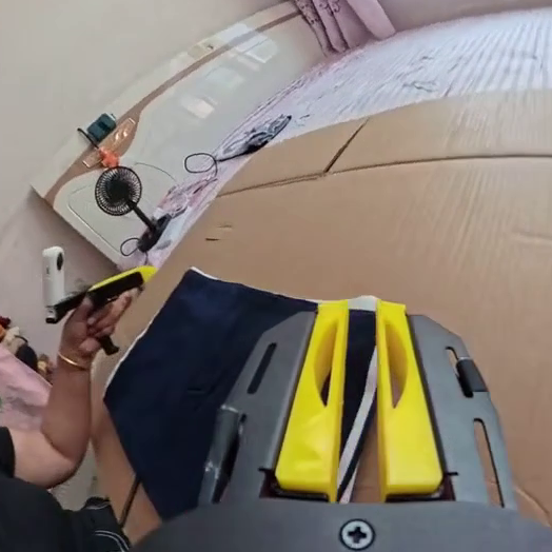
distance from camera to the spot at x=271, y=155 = 1.58 m
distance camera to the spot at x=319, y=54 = 3.52 m
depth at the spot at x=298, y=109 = 2.22 m
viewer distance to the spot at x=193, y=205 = 1.98 m
